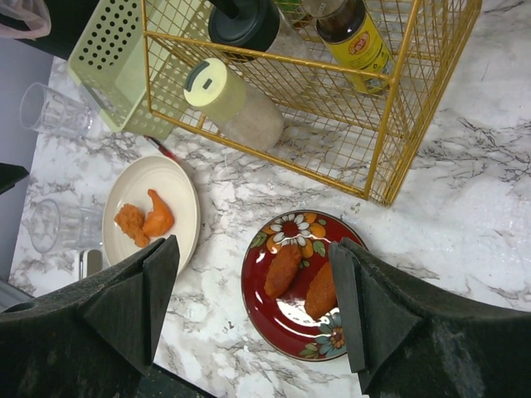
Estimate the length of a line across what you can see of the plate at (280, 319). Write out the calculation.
Physical size ≈ 16.0 cm
Opposite edges: (285, 354), (313, 210)
Apparent size = √((313 - 285)² + (354 - 210)²) = 147 px
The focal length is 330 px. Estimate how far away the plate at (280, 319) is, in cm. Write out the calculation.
Distance from the camera = focal length · physical size / apparent size = 330 · 16.0 / 147 = 35.9 cm
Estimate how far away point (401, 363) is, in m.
0.077
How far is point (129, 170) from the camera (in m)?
0.509
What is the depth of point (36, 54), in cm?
73.6
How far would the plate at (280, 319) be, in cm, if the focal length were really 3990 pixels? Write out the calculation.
Distance from the camera = focal length · physical size / apparent size = 3990 · 16.0 / 147 = 434.3 cm
